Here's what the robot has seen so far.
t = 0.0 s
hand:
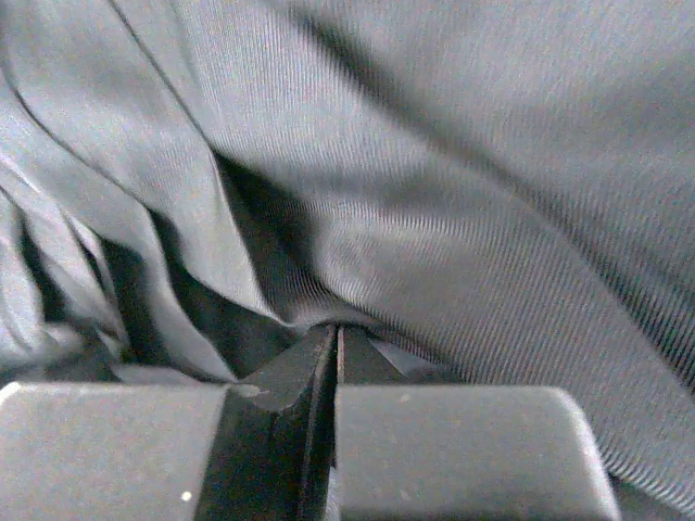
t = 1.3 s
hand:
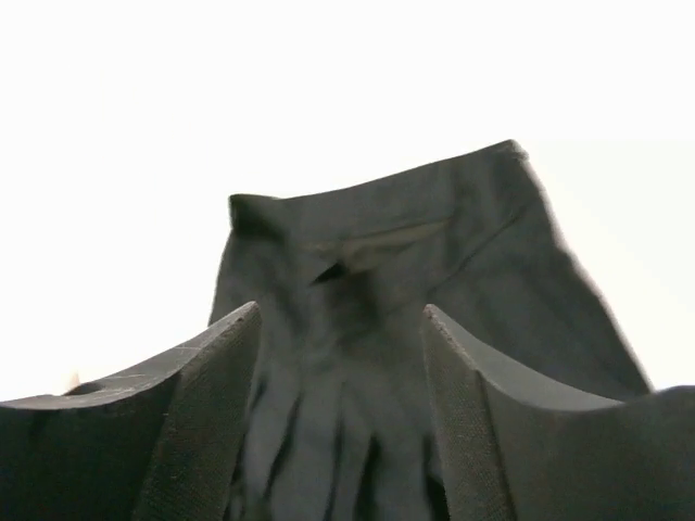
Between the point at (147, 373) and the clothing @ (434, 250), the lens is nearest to the point at (147, 373).
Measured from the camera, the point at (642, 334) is 23.2 cm away.
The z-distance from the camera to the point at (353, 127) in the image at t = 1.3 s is 31.9 cm.
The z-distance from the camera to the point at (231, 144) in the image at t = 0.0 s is 12.8 cm.
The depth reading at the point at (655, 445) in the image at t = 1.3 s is 3.7 cm.
